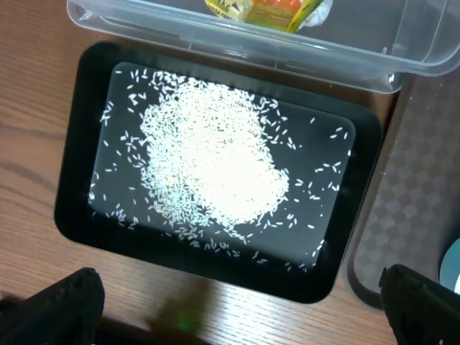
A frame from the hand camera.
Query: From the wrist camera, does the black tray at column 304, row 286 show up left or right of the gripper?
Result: The black tray at column 304, row 286? right.
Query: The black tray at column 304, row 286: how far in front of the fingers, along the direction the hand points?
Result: Approx. 160mm.
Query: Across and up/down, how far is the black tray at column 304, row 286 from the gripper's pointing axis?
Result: The gripper should go 66mm to the right and 167mm down.
